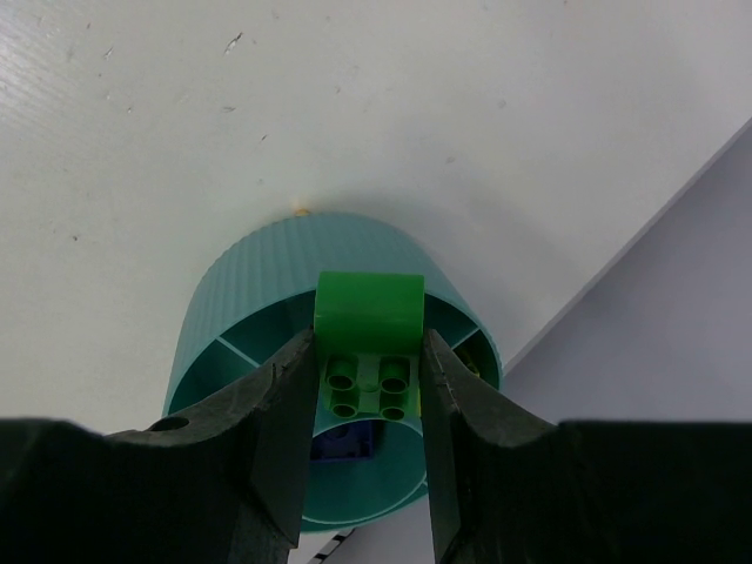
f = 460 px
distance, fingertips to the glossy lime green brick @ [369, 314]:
0.013 metres.
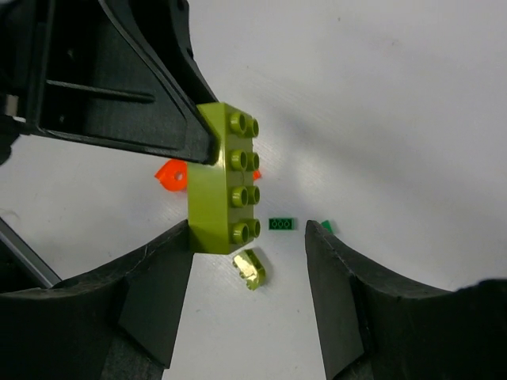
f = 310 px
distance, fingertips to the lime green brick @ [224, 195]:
0.027 metres.
